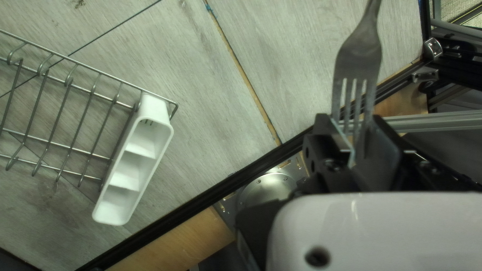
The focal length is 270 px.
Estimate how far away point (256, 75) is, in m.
0.420
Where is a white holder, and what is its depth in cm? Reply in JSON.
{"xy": [158, 108], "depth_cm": 33.9}
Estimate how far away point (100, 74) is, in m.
0.337
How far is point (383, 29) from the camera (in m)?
0.447
